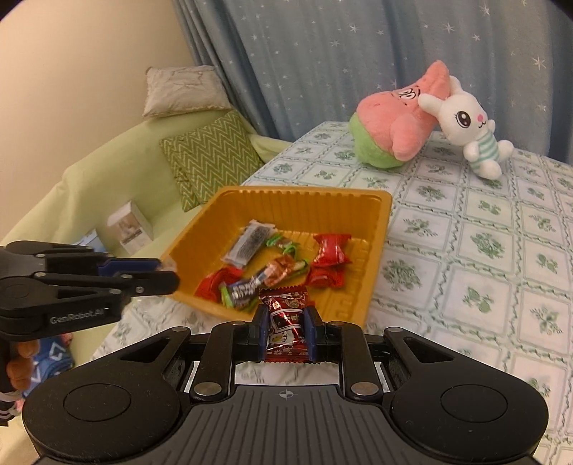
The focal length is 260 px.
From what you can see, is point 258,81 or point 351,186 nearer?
point 351,186

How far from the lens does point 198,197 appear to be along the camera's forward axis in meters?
1.16

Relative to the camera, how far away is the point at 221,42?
1007mm

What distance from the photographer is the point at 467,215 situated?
32.7 centimetres

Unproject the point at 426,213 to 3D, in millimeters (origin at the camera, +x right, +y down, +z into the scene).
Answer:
(208, -51, 354)

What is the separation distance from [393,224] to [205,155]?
0.99 metres

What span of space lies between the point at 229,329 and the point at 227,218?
14.04 inches

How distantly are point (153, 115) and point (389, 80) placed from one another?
1.03 m

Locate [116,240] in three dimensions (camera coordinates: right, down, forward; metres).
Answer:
(-0.798, -0.032, 1.089)

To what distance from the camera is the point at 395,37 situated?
1.875 ft

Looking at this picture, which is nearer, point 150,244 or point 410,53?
point 410,53

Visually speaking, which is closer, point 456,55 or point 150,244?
point 456,55

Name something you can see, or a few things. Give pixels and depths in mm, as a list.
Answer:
- red foil snack packet [287, 322]: 127 mm

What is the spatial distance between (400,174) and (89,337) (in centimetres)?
114.0

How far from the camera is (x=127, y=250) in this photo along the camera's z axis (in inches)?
42.21

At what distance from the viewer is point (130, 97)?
110.8 cm

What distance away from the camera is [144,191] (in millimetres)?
1133

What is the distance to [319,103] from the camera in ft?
3.13
